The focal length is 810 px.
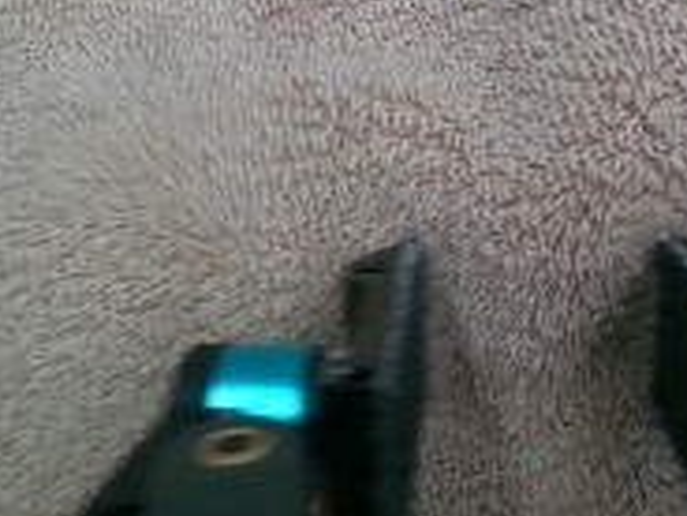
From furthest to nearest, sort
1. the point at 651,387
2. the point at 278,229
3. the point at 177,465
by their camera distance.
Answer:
the point at 278,229 → the point at 651,387 → the point at 177,465

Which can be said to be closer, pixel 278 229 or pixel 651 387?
pixel 651 387

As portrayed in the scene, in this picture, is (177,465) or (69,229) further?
(69,229)

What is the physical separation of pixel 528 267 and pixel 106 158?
84 mm

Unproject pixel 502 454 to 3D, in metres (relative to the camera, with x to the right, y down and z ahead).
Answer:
(0.027, 0.033, 0.134)

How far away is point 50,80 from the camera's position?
0.17 metres

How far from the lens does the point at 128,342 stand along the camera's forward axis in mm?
156

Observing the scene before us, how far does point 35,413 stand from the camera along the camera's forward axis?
0.16 meters

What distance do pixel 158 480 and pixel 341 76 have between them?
0.337 feet

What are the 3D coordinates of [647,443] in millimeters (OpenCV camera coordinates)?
(48, 30, 124)

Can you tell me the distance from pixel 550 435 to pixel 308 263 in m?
0.05

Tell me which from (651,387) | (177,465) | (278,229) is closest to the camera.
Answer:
(177,465)

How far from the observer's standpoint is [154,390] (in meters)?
0.15

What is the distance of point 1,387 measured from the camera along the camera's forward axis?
16.1cm

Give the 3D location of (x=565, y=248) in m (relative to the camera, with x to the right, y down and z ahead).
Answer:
(0.039, -0.002, 0.137)

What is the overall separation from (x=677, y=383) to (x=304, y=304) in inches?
2.54

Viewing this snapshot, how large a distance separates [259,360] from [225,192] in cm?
7.7

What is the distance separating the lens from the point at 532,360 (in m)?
0.14

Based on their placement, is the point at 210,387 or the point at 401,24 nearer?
the point at 210,387

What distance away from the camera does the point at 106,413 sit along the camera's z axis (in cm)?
15.2

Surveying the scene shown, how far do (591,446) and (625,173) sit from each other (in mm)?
48

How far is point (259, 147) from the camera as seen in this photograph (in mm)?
156

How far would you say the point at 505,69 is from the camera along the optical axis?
14.8 centimetres
